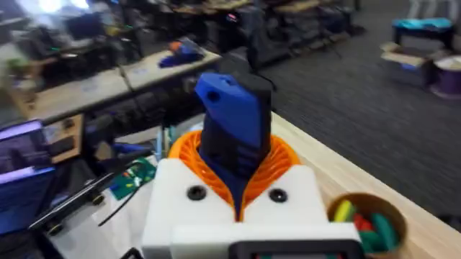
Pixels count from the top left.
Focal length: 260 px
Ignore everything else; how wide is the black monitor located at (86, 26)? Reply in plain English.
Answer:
The real width of the black monitor located at (86, 26) is roughly 53.5 centimetres.
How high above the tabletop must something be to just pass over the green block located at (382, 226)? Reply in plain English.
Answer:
The top of the green block located at (382, 226) is 8.1 centimetres above the tabletop.
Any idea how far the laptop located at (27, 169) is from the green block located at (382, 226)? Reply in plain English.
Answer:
A straight line from the laptop located at (27, 169) to the green block located at (382, 226) would be 117.3 centimetres long.
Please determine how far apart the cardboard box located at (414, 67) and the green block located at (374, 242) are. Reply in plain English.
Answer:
A string stretched from the cardboard box located at (414, 67) to the green block located at (374, 242) would measure 279.1 centimetres.
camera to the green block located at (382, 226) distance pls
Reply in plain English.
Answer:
From the viewpoint of this photo, the green block located at (382, 226) is 48.6 centimetres away.
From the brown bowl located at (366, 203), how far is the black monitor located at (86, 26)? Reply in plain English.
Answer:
The direct distance between the brown bowl located at (366, 203) and the black monitor located at (86, 26) works out to 516.4 centimetres.
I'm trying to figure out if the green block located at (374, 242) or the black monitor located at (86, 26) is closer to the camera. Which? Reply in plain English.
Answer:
From the camera's viewpoint, the closer of the green block located at (374, 242) and the black monitor located at (86, 26) is the green block.
